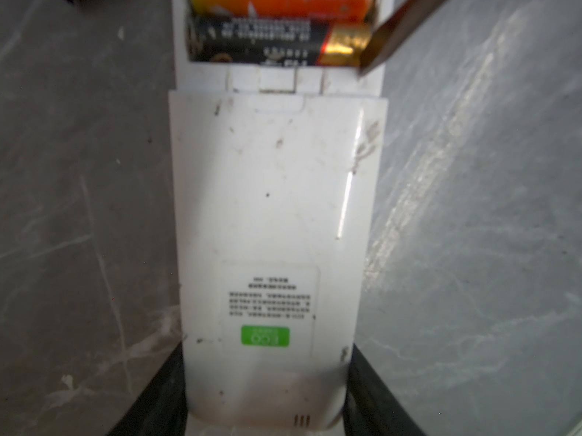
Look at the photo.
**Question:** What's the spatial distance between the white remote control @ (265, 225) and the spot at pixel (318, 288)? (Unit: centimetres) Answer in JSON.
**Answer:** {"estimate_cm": 2.4}

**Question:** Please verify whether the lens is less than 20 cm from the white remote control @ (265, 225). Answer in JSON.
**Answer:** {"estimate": true}

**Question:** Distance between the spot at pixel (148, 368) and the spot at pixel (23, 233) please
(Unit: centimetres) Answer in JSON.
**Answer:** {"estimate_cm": 7.1}

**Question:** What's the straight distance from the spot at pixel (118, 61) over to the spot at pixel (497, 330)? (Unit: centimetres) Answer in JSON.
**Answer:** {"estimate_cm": 15.5}

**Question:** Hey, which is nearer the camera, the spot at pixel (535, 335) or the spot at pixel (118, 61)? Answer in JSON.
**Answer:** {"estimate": "spot at pixel (118, 61)"}

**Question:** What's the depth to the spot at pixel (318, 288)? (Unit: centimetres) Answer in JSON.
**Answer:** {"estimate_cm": 7.4}

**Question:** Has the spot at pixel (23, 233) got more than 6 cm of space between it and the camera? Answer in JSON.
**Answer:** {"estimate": true}

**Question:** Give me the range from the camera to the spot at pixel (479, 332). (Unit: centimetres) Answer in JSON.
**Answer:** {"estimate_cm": 9.9}

